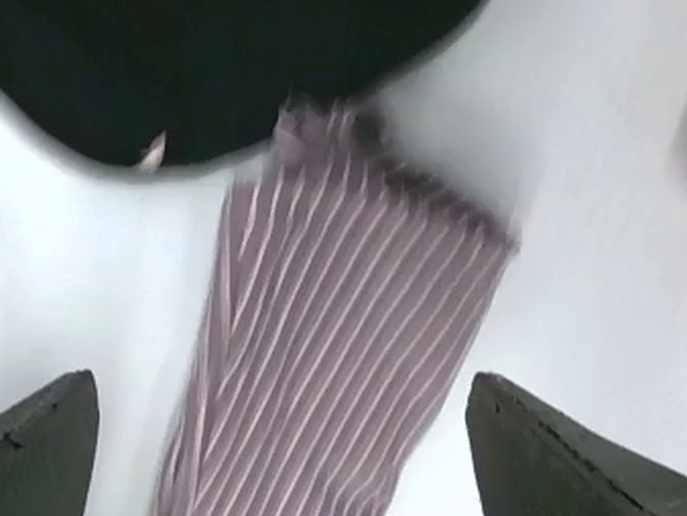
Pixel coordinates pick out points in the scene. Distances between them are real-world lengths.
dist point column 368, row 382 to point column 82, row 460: 161 millimetres
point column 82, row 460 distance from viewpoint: 135 millimetres
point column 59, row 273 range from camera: 324 millimetres
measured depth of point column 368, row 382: 286 millimetres
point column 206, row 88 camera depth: 294 millimetres
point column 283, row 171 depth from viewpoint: 277 millimetres
